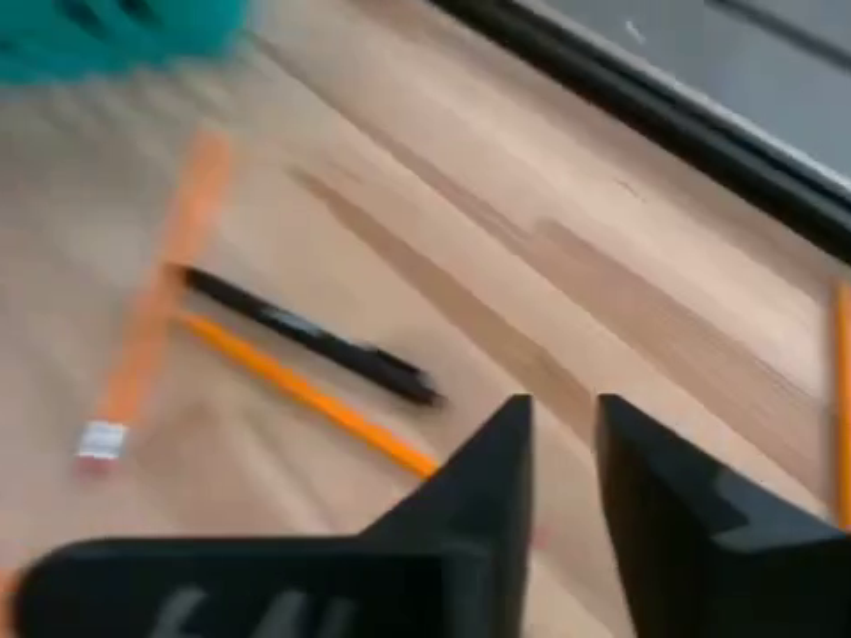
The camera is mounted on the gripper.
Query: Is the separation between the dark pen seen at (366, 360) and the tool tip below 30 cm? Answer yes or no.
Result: yes
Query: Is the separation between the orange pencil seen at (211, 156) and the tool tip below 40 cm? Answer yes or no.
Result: yes
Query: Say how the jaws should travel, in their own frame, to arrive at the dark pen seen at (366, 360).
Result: left 7.3 cm / down 4.6 cm / forward 12.6 cm
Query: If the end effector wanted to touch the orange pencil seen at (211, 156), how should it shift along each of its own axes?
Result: left 17.1 cm / up 3.0 cm / forward 21.7 cm
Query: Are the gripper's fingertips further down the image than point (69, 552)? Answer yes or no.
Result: no
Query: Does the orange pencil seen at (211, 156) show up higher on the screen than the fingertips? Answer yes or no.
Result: yes
